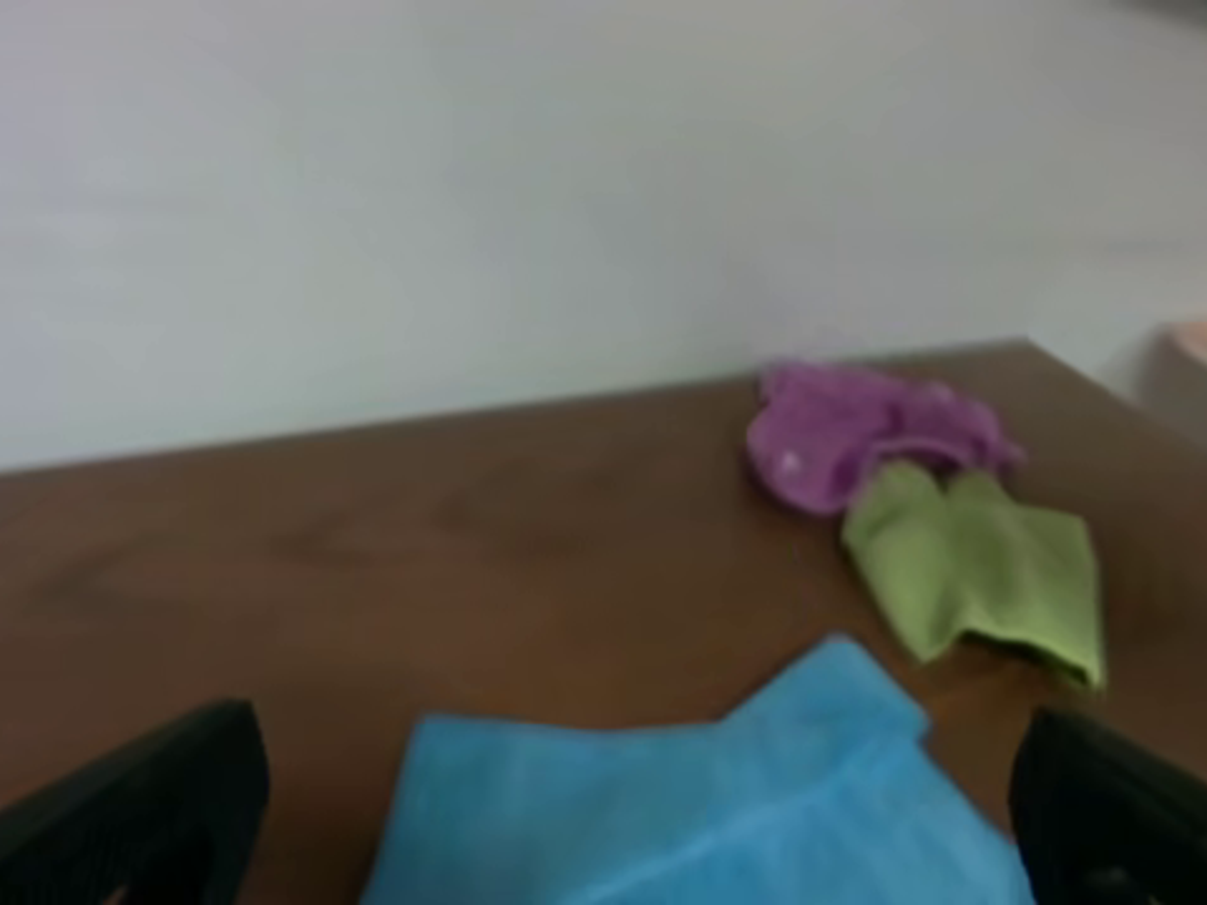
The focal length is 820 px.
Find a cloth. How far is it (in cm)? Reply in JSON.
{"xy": [780, 805], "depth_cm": 39.7}
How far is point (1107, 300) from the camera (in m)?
1.030
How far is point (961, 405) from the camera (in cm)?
68.4
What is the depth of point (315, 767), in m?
0.359
